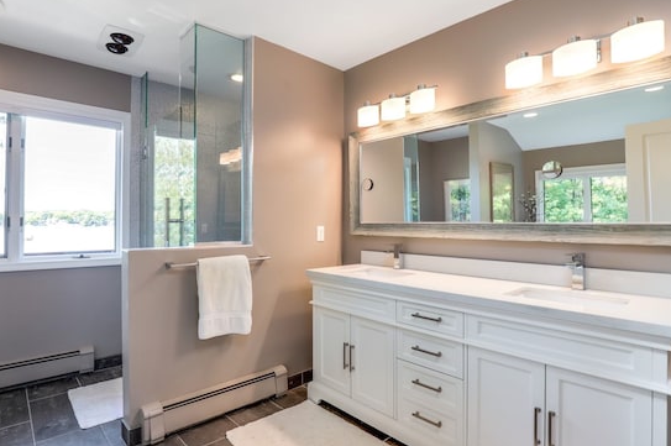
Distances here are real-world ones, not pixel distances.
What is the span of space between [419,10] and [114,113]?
98.3 inches

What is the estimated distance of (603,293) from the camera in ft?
5.74

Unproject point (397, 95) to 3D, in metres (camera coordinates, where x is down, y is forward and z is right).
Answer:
(-0.91, 2.67, 0.44)

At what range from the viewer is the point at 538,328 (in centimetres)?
148

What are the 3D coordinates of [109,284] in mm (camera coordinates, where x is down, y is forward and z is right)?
(509, 3021, -1870)

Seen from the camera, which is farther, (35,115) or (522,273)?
(35,115)

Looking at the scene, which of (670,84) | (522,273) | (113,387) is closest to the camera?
(670,84)

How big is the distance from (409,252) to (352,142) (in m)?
0.98

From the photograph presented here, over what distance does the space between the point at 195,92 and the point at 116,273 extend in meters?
1.75

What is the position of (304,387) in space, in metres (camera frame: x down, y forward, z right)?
(1.18, 2.70, -0.23)

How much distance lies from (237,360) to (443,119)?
2.05m

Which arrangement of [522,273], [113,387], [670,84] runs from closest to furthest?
[670,84] → [522,273] → [113,387]

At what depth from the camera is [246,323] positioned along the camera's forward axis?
2.30 meters

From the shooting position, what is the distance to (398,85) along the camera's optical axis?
8.76 ft

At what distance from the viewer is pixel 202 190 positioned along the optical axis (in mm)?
2311

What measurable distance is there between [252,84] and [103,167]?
158 centimetres

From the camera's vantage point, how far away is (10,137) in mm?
2605

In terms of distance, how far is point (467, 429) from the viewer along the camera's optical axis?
5.53 feet

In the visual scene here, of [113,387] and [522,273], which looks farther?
[113,387]

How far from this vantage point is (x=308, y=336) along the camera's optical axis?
111 inches

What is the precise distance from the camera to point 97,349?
9.71ft

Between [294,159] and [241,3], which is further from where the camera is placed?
[294,159]

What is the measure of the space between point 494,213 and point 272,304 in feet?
5.14
